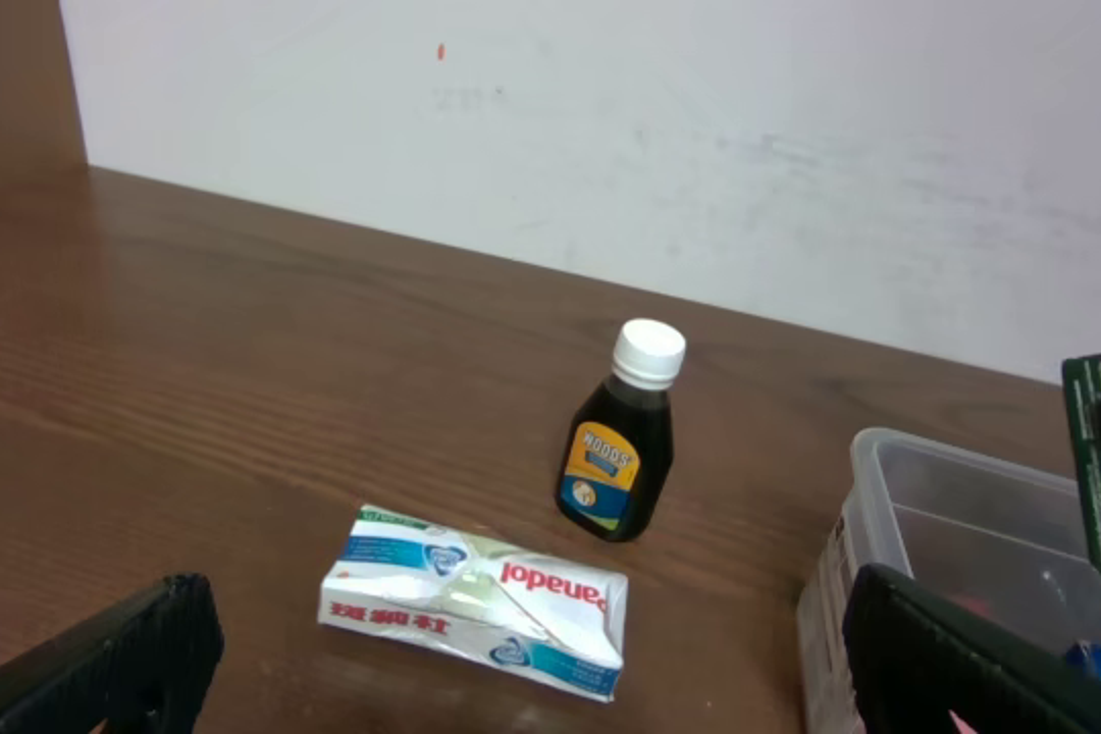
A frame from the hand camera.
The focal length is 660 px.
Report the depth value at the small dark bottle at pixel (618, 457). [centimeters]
approximately 31.4cm
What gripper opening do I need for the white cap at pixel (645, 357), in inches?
approximately 1.2in
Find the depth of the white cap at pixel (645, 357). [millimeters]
approximately 289mm
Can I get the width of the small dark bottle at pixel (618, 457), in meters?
approximately 0.046m
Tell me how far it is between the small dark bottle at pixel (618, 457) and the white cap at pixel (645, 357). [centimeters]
approximately 5.4cm
